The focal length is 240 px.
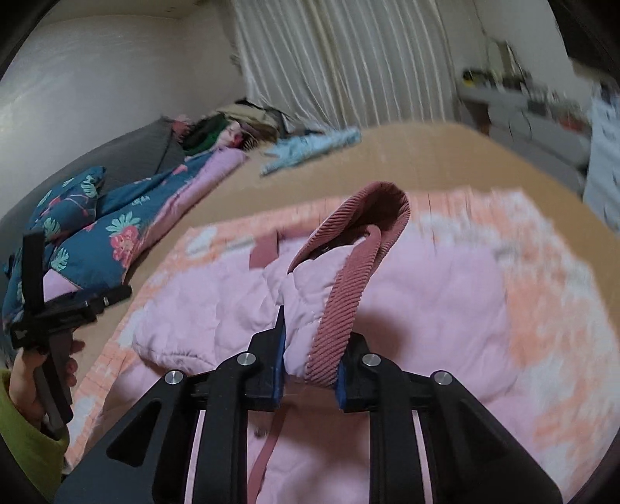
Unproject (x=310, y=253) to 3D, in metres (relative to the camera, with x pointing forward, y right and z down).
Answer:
(0.132, 0.001, 0.000)

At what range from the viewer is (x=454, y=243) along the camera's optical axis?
35.0 centimetres

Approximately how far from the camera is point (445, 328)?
20.5cm

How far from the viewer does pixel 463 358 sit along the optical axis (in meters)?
0.17

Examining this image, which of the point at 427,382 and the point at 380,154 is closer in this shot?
the point at 427,382

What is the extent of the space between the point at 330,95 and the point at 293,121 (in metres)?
0.49

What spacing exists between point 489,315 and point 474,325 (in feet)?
0.07

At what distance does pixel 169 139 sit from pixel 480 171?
7.082ft

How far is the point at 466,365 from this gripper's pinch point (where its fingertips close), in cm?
16.8

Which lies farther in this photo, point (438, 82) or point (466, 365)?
point (438, 82)

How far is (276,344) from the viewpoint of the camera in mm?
87

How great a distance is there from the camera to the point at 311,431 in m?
0.18

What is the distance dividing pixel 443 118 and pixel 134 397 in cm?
296.2

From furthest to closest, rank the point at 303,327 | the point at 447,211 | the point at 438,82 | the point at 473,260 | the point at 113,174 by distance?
the point at 438,82 → the point at 113,174 → the point at 447,211 → the point at 473,260 → the point at 303,327

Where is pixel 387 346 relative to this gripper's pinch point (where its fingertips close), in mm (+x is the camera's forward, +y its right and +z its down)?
(81, 75, 53)

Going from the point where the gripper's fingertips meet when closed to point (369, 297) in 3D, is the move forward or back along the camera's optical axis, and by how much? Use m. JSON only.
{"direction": "forward", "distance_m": 0.135}

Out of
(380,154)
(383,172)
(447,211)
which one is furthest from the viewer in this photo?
(380,154)

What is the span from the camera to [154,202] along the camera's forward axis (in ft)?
2.50

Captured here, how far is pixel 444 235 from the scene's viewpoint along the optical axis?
0.37m

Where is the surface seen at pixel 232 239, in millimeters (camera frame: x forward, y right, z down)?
(578, -191, -38)

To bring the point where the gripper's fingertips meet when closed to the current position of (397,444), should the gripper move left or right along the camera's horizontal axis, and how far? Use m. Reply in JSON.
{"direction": "right", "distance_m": 0.020}

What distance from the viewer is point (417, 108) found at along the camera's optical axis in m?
1.97

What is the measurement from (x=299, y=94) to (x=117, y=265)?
2.37m

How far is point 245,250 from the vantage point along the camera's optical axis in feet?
1.69

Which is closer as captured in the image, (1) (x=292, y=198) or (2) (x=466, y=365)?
(2) (x=466, y=365)

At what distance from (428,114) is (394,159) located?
1.96m

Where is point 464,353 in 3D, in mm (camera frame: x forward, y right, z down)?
(178, 150, 95)
